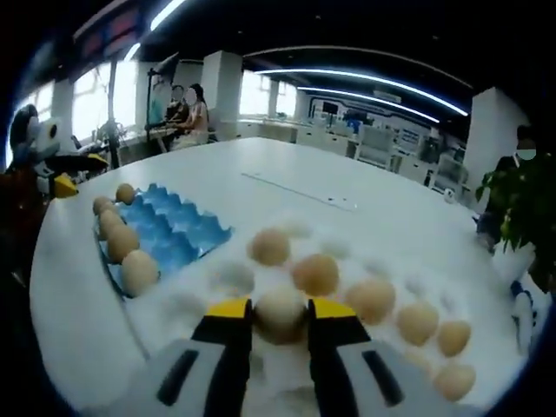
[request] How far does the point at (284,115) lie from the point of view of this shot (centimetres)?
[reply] Its depth is about 556.6 cm.
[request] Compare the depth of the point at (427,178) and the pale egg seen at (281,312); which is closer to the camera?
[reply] The pale egg seen at (281,312), by the look of it.
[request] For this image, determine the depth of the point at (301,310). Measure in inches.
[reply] Around 4.0 in.
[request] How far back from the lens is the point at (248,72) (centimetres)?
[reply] About 430.0 cm.
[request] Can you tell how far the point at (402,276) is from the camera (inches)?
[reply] Close to 6.1 in.
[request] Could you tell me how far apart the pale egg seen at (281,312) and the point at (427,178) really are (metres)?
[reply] 2.652 m
